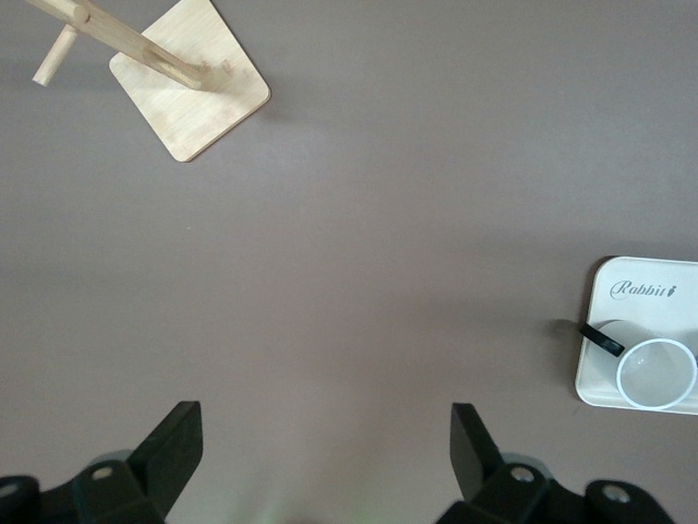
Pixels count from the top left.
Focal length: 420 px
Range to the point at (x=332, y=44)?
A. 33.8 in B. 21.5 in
B. 21.5 in
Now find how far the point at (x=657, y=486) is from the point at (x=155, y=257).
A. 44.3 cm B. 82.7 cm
B. 82.7 cm
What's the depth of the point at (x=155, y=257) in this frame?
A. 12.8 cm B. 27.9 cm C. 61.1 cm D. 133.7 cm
C. 61.1 cm
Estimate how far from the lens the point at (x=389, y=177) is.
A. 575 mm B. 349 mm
A. 575 mm
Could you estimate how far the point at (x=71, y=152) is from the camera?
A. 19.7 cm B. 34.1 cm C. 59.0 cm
C. 59.0 cm
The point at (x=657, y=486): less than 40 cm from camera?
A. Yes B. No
B. No
